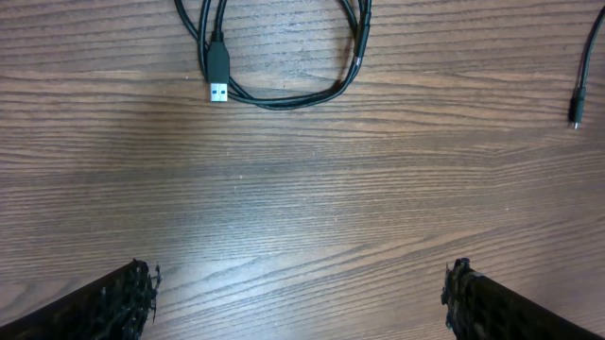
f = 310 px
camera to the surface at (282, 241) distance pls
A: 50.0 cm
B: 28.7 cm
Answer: B
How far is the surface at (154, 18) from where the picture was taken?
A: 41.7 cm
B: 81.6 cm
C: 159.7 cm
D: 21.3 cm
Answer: D
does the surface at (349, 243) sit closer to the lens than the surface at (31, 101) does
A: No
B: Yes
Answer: A
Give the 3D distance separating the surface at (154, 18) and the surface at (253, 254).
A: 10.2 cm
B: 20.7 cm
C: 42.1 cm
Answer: B
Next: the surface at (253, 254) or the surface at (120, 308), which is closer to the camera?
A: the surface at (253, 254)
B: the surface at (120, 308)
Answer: B
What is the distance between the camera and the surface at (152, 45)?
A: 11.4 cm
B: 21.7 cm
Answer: B
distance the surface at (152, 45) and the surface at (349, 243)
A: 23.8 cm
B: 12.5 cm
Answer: A
